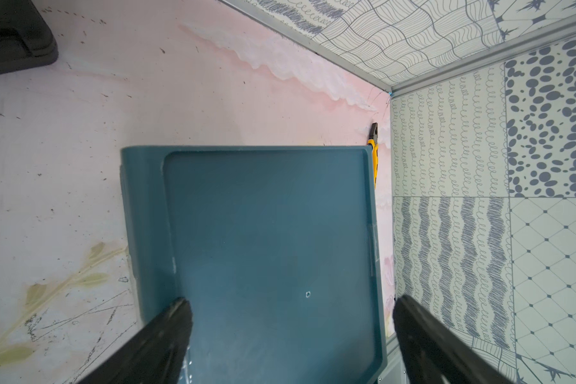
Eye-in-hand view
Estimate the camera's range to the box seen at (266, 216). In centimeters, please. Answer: Approximately 13.1 centimeters.
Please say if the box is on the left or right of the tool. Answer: Left.
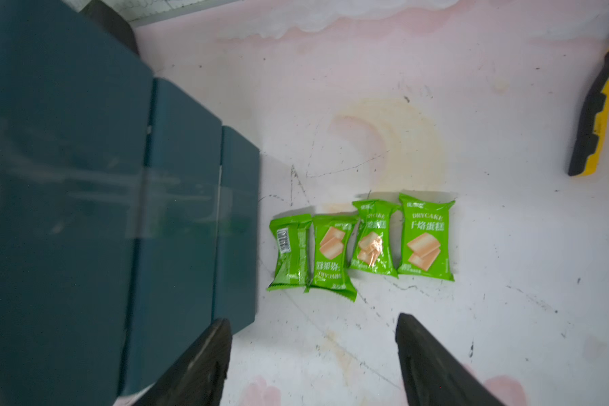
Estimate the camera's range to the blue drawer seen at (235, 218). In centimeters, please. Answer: Approximately 24.4 centimeters.
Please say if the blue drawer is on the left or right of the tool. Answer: Left.
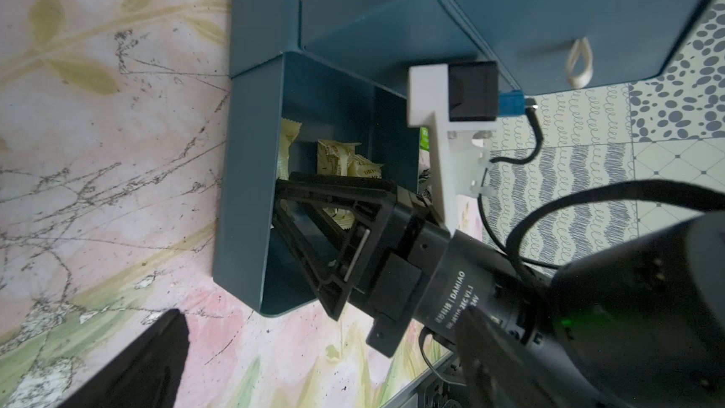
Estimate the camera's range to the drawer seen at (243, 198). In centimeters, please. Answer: Approximately 17.4 centimeters.
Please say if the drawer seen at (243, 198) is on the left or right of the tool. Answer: Left.
